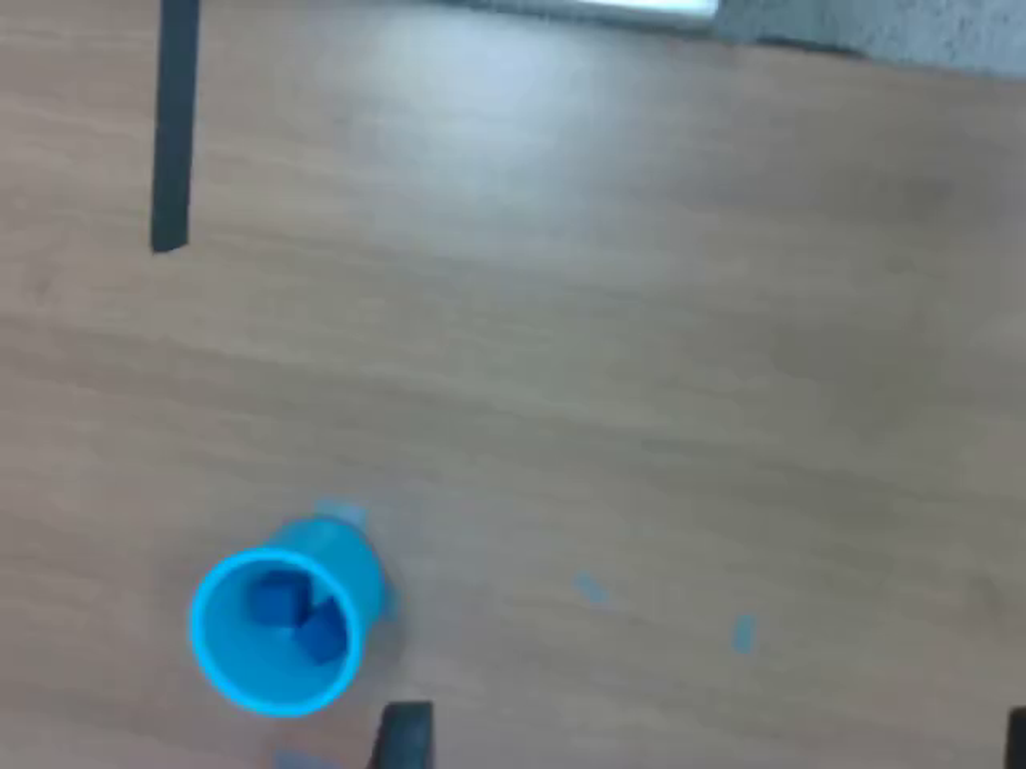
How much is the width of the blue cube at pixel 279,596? 1.5 inches
